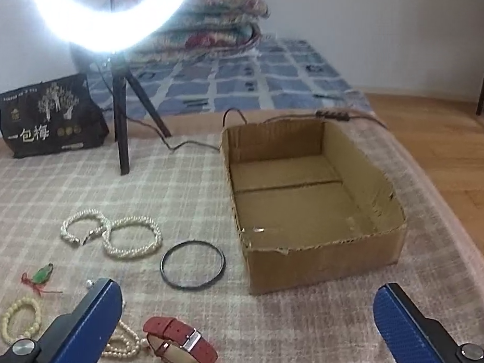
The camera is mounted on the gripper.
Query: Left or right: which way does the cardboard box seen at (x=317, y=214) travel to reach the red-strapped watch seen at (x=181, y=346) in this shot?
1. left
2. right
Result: 1.
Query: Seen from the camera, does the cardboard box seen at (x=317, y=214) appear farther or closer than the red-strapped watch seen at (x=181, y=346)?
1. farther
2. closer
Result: 1.
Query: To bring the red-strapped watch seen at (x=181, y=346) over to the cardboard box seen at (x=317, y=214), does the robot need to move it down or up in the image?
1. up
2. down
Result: 1.
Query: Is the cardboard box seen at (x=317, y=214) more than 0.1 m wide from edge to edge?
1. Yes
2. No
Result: 1.
